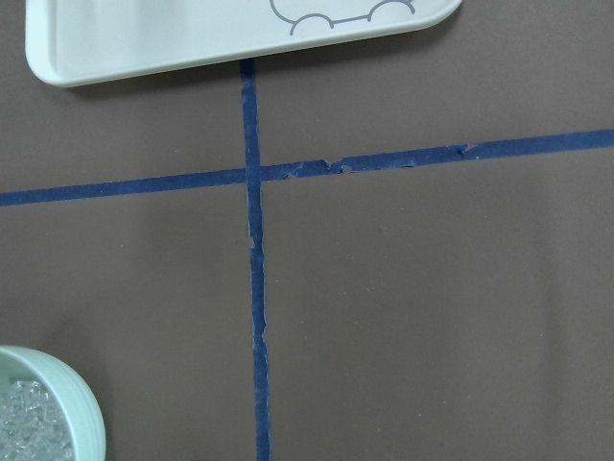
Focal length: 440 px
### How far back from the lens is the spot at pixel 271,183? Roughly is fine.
The depth is 11 inches.

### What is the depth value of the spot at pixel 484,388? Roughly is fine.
Its depth is about 10 inches.

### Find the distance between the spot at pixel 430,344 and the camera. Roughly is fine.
About 10 inches from the camera.

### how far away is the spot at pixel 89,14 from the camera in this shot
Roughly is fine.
About 13 inches.

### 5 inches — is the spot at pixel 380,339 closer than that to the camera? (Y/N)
N

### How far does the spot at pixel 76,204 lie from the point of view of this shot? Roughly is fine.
About 13 inches.

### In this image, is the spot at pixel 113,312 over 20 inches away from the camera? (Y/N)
N

